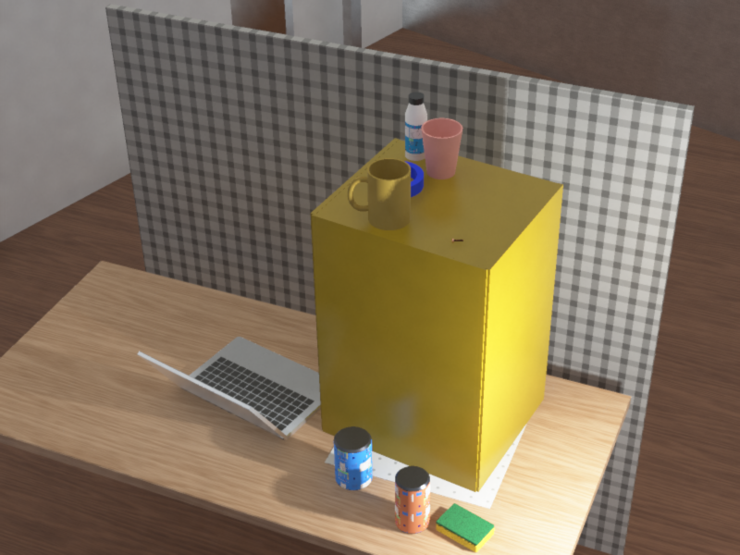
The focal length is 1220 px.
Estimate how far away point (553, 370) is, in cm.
293.1
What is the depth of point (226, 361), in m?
2.729
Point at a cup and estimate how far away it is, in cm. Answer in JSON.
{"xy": [441, 146], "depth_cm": 227.9}
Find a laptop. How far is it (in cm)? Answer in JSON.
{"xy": [253, 385], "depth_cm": 266.2}
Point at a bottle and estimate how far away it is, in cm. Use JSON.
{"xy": [414, 127], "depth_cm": 234.5}
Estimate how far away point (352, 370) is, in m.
2.407
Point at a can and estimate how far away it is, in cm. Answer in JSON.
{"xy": [412, 499], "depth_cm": 226.9}
